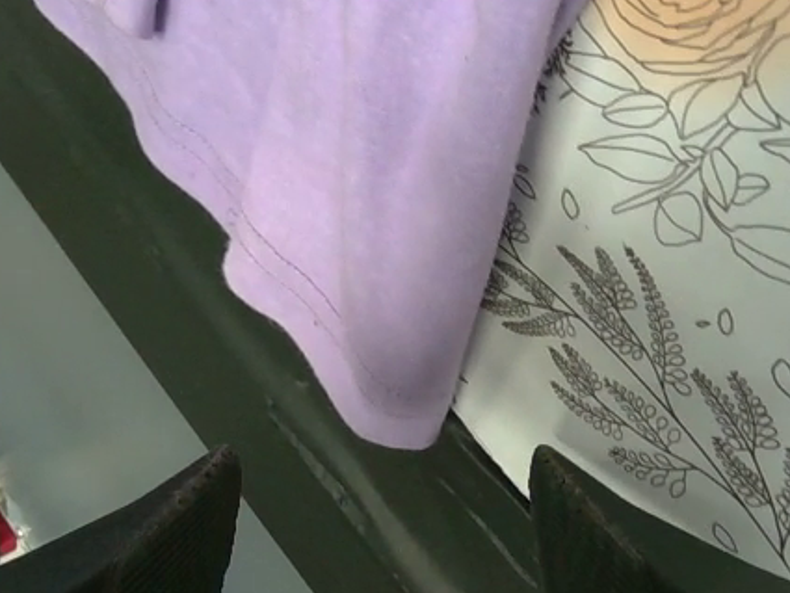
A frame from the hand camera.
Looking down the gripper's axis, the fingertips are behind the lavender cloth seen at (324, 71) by 3 inches.
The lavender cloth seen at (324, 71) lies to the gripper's left.
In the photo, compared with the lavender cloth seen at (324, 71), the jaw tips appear lower.
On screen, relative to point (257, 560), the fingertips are higher.
